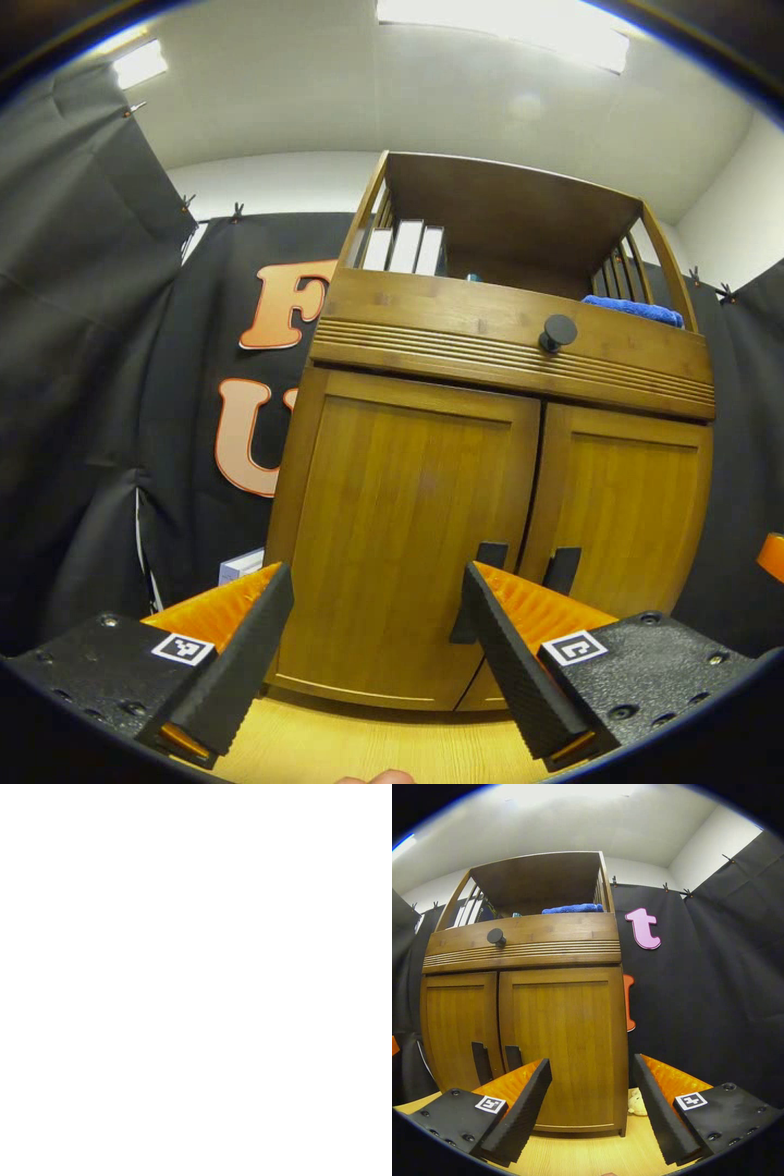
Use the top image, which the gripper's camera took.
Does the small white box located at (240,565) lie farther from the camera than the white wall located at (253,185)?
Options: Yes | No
No
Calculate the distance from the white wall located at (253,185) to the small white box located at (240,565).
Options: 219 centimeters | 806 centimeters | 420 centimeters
219 centimeters
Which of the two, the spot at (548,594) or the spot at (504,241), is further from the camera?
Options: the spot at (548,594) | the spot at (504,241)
the spot at (504,241)
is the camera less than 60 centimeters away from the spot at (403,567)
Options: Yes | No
Yes
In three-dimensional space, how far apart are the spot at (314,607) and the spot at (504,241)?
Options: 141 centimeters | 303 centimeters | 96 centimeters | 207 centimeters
96 centimeters
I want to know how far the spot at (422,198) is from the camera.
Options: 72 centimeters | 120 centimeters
72 centimeters
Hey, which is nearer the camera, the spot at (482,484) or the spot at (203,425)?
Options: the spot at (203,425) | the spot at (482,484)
the spot at (482,484)
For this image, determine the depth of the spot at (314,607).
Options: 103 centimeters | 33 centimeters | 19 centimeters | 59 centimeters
33 centimeters
